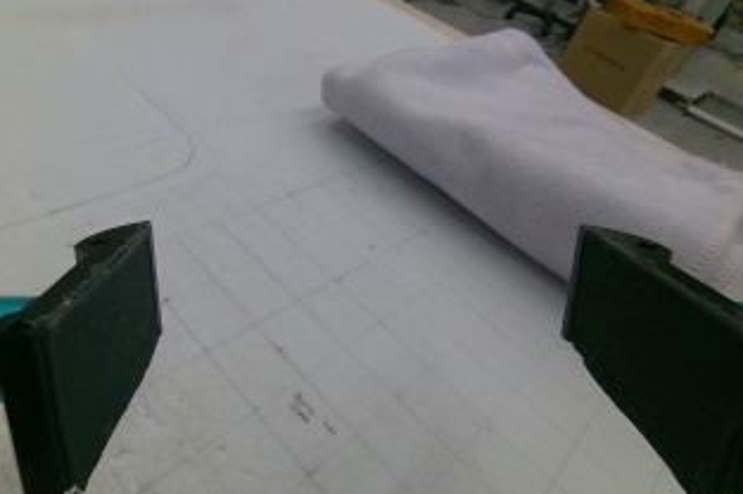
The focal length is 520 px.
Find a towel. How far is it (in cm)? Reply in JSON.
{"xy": [468, 105], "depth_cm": 26.7}
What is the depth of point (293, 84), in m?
0.318
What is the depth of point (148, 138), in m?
0.233
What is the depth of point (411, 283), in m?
0.203
